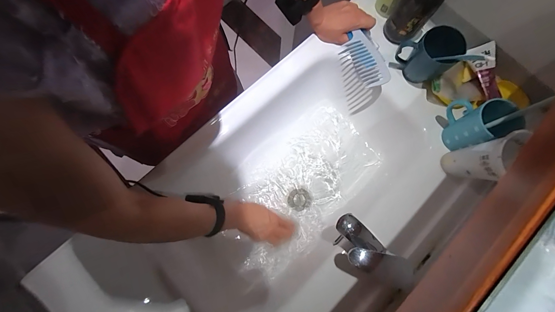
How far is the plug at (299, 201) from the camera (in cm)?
65.5
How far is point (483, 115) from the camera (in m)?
0.471
